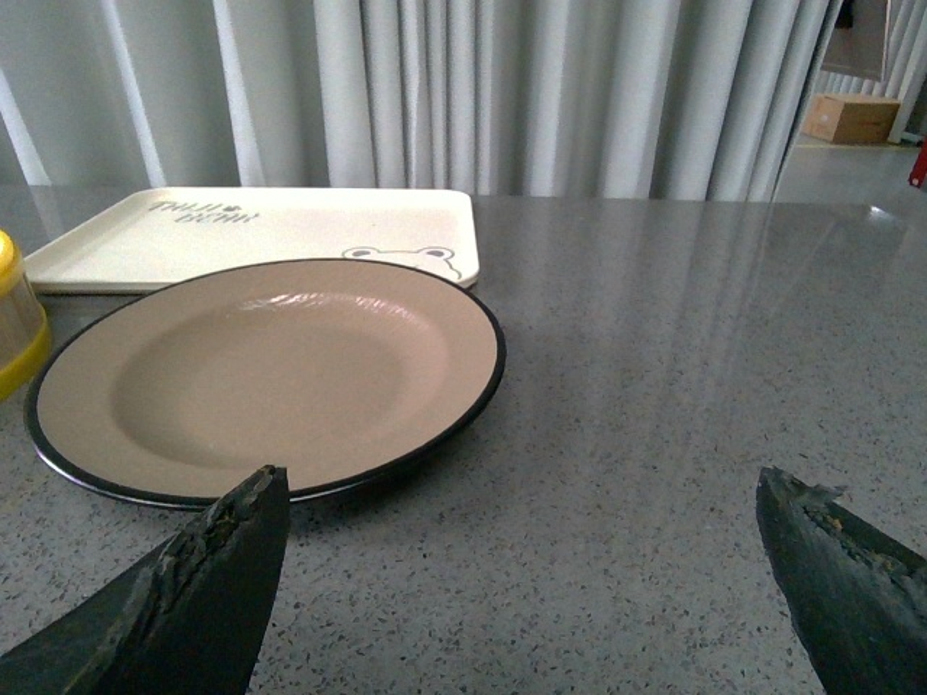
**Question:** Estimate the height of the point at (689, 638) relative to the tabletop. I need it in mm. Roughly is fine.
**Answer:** About 0mm.

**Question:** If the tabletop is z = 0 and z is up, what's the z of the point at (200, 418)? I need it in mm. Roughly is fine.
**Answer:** About 20mm.

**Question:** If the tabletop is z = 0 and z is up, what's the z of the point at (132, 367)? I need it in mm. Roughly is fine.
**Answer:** About 37mm.

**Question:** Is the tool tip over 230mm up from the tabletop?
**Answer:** No.

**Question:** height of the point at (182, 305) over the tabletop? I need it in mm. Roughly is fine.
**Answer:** About 43mm.

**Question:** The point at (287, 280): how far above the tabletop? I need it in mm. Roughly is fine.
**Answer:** About 44mm.

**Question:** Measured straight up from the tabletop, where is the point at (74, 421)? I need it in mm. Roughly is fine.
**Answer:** About 44mm.

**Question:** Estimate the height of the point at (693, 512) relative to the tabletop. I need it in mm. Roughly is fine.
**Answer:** About 0mm.

